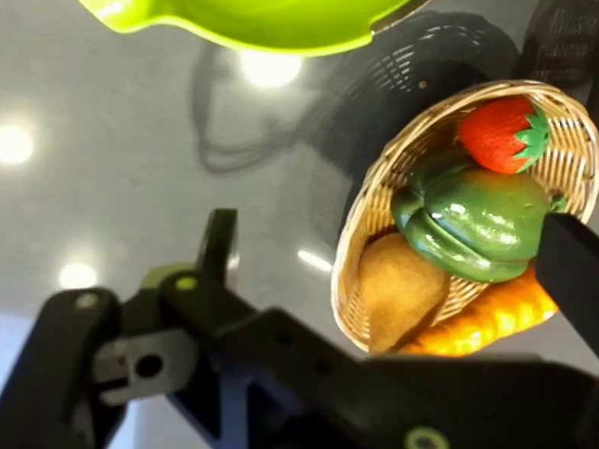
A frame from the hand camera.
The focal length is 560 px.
Check whether the strawberry located at 499,134 measures more than 20 mm from side to side. -> Yes
How far from the camera would you say the strawberry located at 499,134 is? -> Roughly 321 mm
Tell me the distance from the viewpoint to the basket located at 350,234. -> Roughly 355 mm
what is distance between the basket located at 350,234 and the strawberry located at 499,134 -> Roughly 107 mm
